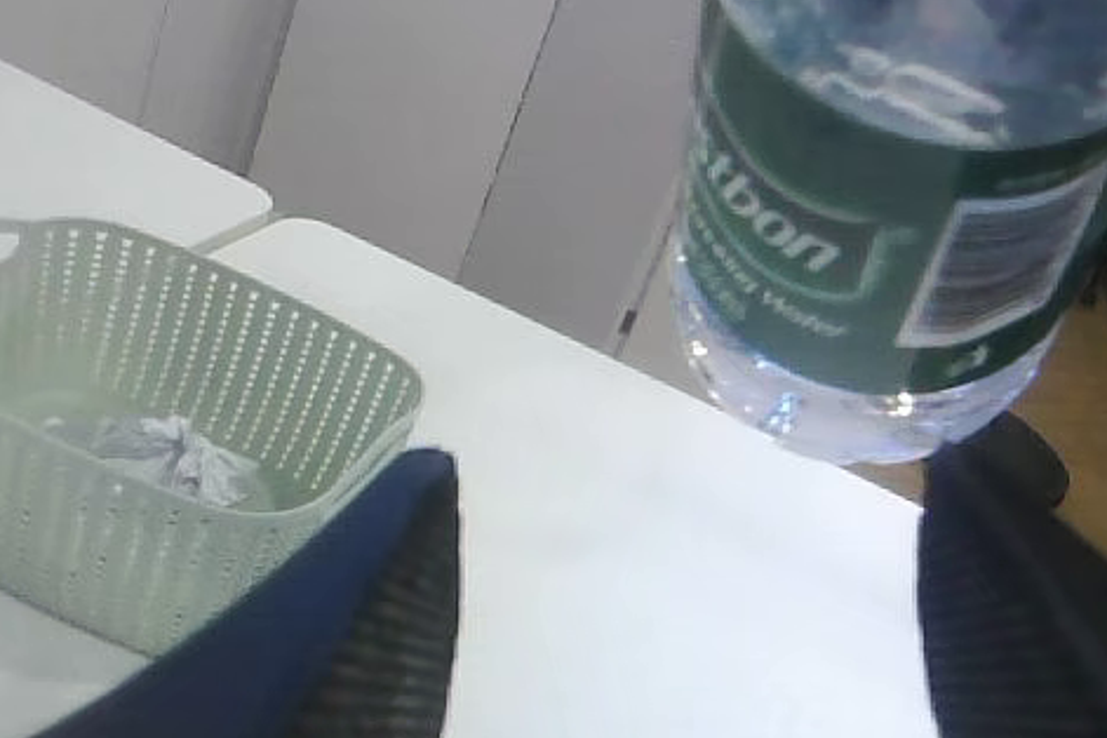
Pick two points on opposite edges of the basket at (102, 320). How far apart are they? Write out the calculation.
Actual size ≈ 17.5 cm
Opposite edges: (42, 608), (201, 259)
Apparent size = √((201 - 42)² + (608 - 259)²) = 384 px
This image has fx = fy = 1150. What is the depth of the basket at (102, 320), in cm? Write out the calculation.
Distance = focal length · actual size / apparent size = 1150 · 17.5 / 384 = 52.4 cm
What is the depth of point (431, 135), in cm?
188.5
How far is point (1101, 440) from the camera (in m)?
2.73
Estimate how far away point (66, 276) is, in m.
0.56
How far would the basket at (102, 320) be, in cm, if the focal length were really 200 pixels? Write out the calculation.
Distance = focal length · actual size / apparent size = 200 · 17.5 / 384 = 9.1 cm
